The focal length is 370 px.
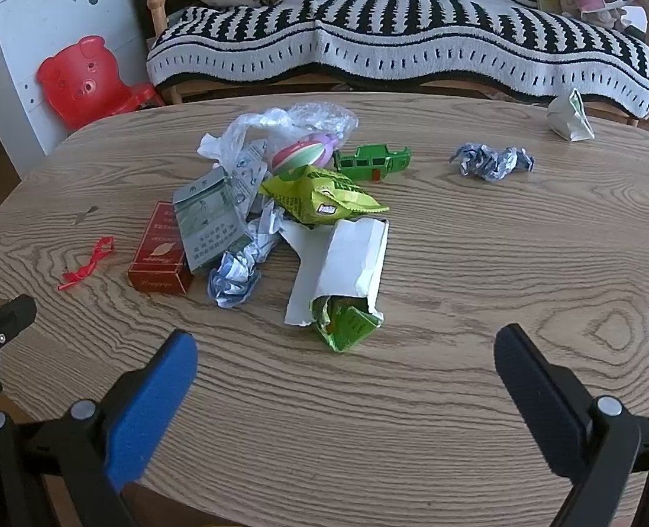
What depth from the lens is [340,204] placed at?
286 mm

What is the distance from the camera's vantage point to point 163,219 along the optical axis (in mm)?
322

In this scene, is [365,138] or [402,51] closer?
[365,138]

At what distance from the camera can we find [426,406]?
0.21m

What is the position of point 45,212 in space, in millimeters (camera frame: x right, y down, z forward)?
(-414, -64, 415)

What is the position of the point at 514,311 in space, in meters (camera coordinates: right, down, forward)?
(0.144, 0.039, 0.249)

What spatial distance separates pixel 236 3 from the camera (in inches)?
37.47

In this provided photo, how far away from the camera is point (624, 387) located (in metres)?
0.19

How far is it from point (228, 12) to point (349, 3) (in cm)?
39.8

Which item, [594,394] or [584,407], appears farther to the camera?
[594,394]

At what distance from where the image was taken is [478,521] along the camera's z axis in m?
0.16

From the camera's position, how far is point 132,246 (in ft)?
1.13

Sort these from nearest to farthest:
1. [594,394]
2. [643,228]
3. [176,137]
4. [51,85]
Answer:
[594,394], [643,228], [176,137], [51,85]

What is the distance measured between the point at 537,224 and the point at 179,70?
1.14 m

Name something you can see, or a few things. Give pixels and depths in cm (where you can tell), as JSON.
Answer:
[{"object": "white crumpled bag", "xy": [569, 115], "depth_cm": 35.1}, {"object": "red child chair", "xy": [84, 80], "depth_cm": 100.4}, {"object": "striped sofa", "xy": [403, 21], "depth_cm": 78.5}, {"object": "white sleeve", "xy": [344, 269], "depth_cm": 24.9}, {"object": "watermelon-patterned toy", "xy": [300, 154], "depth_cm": 31.7}, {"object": "white cabinet", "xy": [43, 21]}]

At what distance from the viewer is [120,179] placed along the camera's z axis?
0.43 m

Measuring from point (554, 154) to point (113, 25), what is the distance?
5.800ft

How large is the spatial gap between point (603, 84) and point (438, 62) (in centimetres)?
49.6
